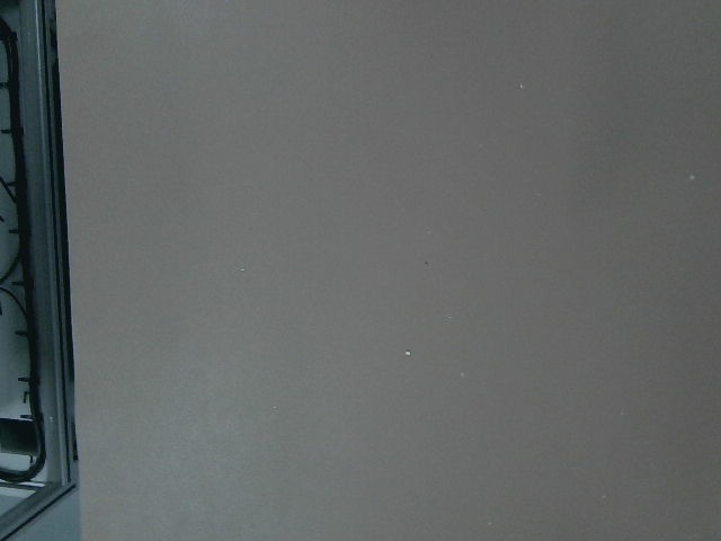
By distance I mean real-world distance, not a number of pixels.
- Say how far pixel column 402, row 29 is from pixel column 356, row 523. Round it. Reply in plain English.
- Just about 33 centimetres.
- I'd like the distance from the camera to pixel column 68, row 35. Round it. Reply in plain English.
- 35 centimetres.
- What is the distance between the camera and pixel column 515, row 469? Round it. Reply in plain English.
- Its depth is about 35 centimetres.
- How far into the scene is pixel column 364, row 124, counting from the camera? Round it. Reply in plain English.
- 33 centimetres or so.
